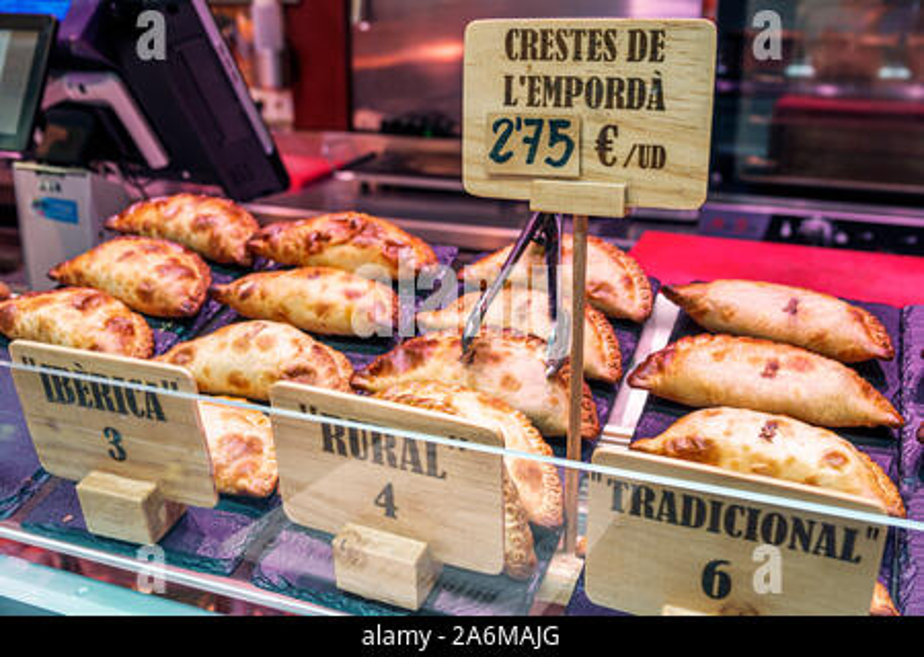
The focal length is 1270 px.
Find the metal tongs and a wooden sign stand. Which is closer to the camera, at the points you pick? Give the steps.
Metal tongs: pixel (557, 311), depth ≈ 86.2 cm
Wooden sign stand: pixel (586, 134), depth ≈ 66.4 cm
Compare the depths: 66.4 < 86.2
Closer to the camera: wooden sign stand
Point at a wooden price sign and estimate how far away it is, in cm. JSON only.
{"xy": [723, 545], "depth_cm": 62.6}
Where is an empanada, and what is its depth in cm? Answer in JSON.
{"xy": [762, 380], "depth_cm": 85.1}
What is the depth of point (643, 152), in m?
0.657
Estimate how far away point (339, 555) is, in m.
0.698
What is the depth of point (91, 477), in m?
0.752
